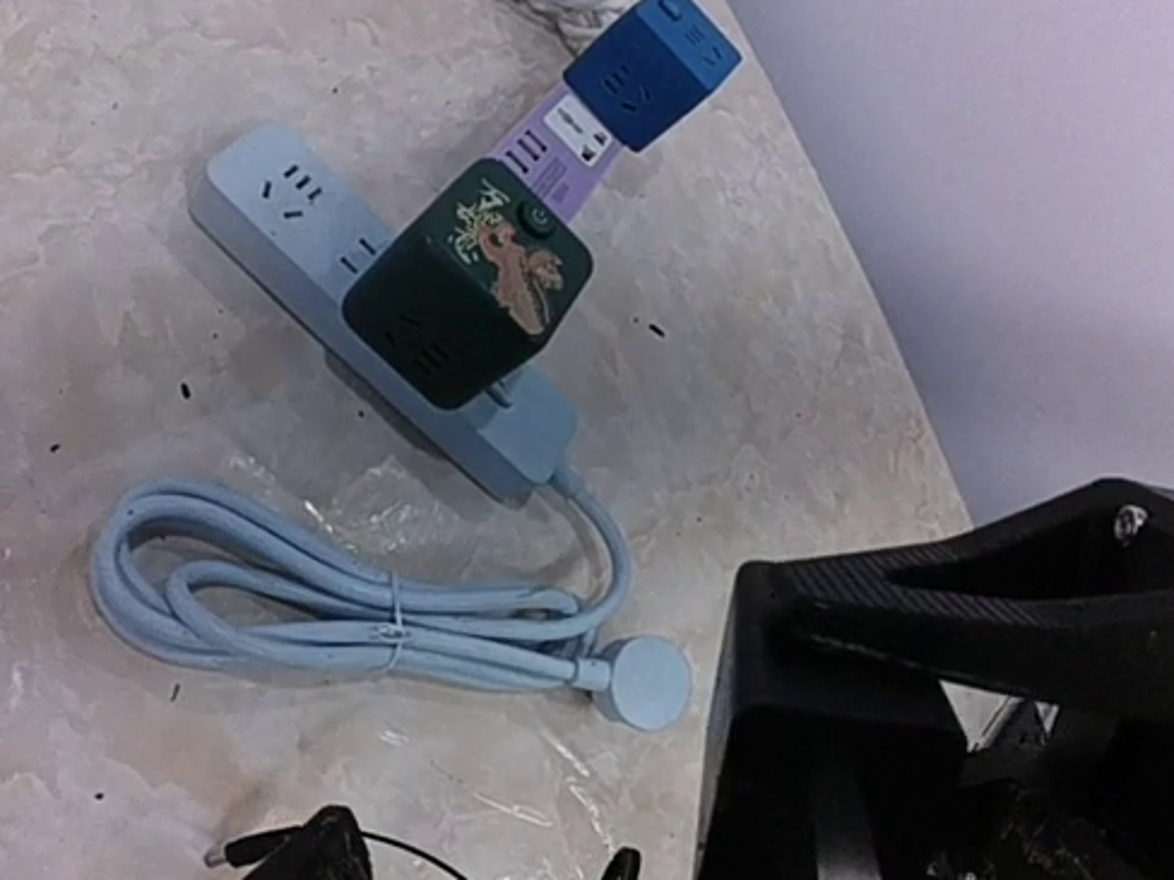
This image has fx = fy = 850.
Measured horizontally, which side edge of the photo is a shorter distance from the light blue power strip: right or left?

left

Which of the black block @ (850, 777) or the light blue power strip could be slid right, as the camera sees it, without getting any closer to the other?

the black block

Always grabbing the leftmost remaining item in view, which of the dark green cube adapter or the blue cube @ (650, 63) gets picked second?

the blue cube

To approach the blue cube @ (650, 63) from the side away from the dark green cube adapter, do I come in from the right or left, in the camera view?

right

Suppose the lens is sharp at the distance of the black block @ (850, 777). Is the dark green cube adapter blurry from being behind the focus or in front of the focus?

behind the focus

